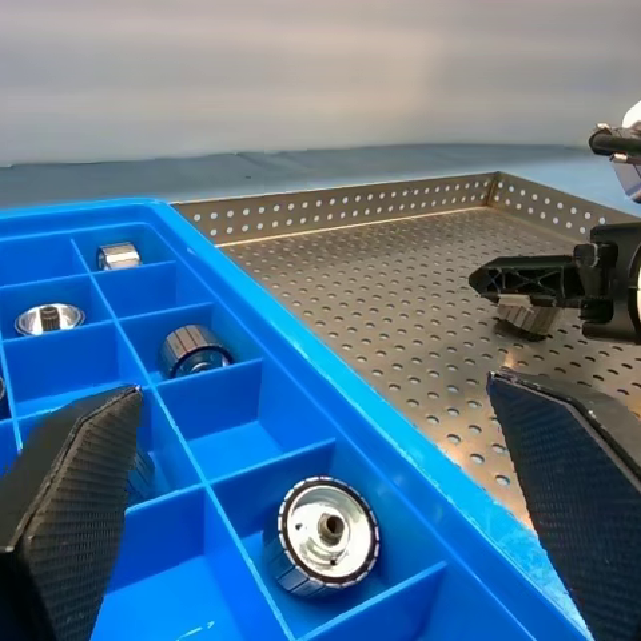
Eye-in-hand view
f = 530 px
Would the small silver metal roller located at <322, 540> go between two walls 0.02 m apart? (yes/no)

no

